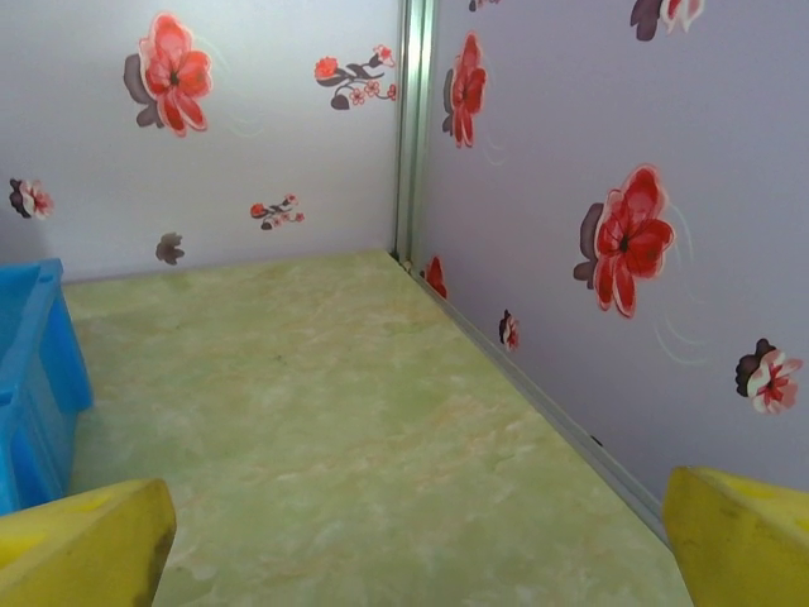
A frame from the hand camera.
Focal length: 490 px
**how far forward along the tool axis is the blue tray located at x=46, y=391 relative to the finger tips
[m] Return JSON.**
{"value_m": 0.177}

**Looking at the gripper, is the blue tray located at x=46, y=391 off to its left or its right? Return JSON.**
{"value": "left"}

